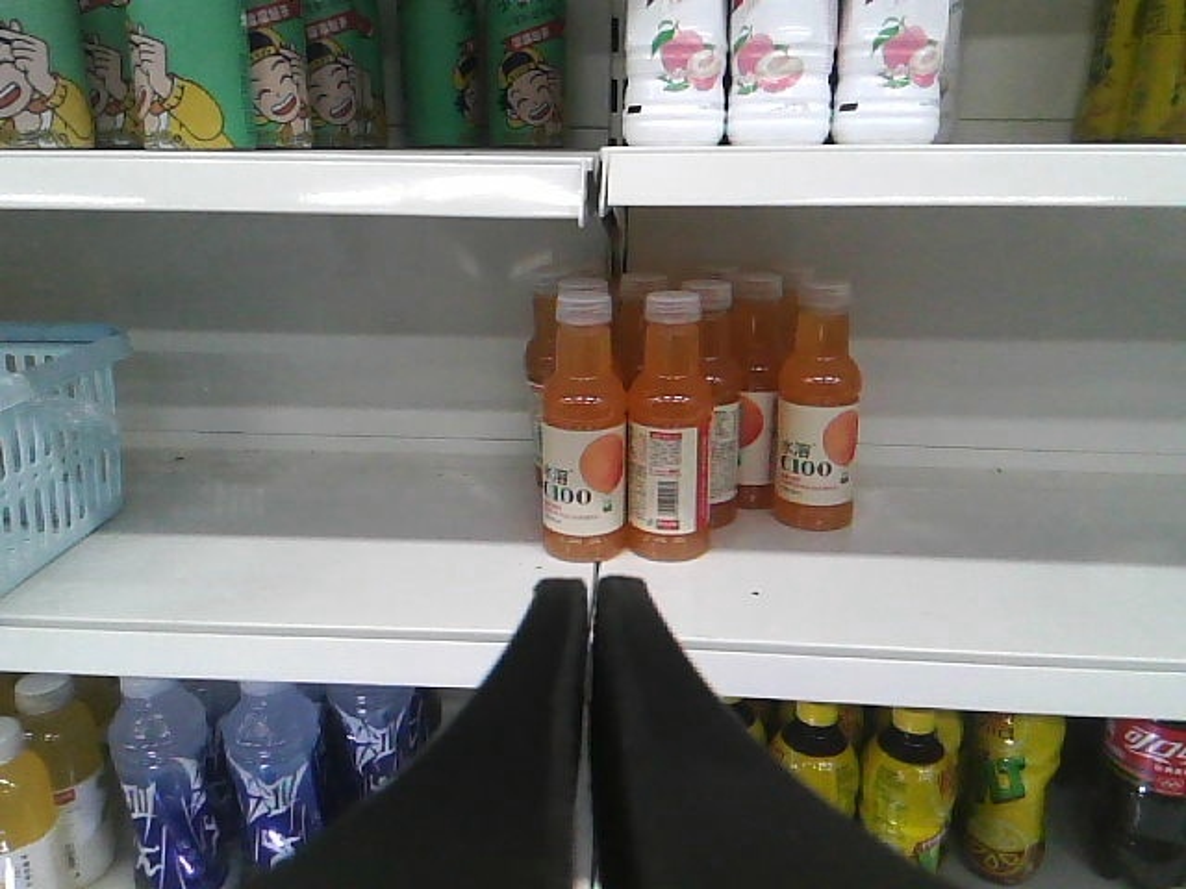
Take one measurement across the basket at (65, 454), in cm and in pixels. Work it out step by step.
Real size ≈ 18.5 cm
Edge pixels: (65, 326), (65, 549)
Size in the image = 549 - 326 = 223 px
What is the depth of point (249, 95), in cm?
55.7
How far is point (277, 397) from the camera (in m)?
0.914
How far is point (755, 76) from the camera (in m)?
0.545
